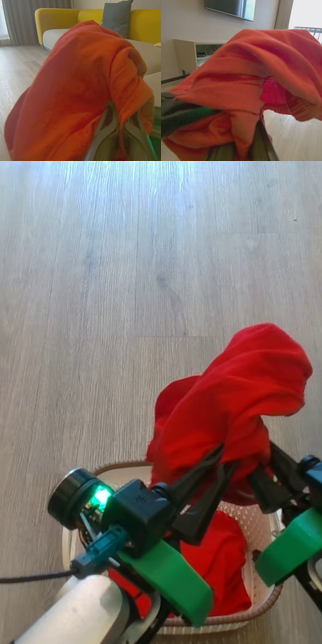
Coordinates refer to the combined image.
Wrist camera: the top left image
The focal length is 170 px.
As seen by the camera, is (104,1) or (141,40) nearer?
(141,40)

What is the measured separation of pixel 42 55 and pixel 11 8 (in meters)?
1.285

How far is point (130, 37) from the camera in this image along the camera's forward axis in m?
1.799

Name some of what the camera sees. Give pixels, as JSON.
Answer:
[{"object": "fabric", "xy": [72, 95]}]

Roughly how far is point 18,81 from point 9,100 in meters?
0.377

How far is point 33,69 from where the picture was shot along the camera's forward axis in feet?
6.763

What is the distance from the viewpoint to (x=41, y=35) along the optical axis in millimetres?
2897

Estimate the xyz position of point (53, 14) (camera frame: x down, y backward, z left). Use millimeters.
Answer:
(-1025, -2807, 403)

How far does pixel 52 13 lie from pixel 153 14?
174.4cm

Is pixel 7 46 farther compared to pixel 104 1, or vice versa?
pixel 7 46

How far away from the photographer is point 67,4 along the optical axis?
369.2cm

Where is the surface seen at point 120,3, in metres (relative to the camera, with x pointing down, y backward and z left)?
(-0.857, -1.814, -0.435)

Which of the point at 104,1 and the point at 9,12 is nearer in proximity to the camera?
the point at 104,1

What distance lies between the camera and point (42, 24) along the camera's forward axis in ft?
9.266

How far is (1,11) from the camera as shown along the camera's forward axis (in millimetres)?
3370

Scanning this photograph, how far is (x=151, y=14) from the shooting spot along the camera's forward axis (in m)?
1.547

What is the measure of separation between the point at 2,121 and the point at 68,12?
2.178 m

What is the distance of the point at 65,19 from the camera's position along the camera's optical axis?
286.1 cm
